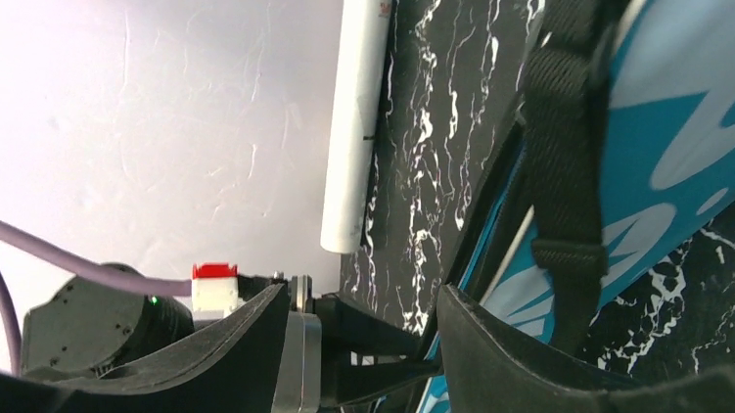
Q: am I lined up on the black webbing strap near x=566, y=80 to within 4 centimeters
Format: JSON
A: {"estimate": false}
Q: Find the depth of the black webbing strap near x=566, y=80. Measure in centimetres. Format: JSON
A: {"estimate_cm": 10.5}
